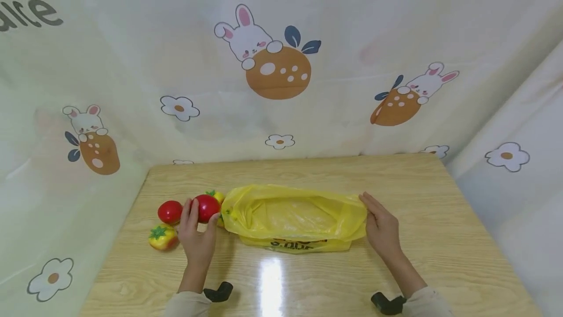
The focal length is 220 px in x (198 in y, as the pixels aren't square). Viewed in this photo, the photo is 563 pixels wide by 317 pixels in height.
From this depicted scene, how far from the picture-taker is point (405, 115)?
1.925ft

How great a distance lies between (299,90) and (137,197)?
645mm

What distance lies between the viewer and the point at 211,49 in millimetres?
396

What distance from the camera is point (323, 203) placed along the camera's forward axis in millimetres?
613

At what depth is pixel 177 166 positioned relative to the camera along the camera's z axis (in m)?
0.77

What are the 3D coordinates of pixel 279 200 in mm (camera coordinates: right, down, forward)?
(23, 137, 642)

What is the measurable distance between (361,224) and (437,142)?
42.4 centimetres

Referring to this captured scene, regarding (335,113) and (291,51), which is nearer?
(291,51)

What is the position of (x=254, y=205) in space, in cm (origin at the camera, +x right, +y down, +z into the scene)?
(-5.3, 15.4, 63.4)

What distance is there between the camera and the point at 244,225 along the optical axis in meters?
0.56

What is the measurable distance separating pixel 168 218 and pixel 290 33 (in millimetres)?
584

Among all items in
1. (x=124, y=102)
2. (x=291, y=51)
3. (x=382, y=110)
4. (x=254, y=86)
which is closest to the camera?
(x=291, y=51)

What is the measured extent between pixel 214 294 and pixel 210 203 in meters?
0.20

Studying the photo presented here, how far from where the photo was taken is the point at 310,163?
752mm

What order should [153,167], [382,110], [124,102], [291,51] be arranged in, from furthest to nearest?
[153,167] → [382,110] → [124,102] → [291,51]

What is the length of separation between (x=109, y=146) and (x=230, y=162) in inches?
13.78

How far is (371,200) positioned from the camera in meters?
0.49

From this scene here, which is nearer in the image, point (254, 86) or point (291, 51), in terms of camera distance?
point (291, 51)

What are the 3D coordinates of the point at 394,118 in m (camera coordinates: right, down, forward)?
(0.334, -0.122, 0.592)

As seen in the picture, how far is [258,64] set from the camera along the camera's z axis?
420 mm

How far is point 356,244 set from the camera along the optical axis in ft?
1.78

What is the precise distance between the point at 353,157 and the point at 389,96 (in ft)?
0.90

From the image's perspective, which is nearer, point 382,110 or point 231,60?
point 231,60
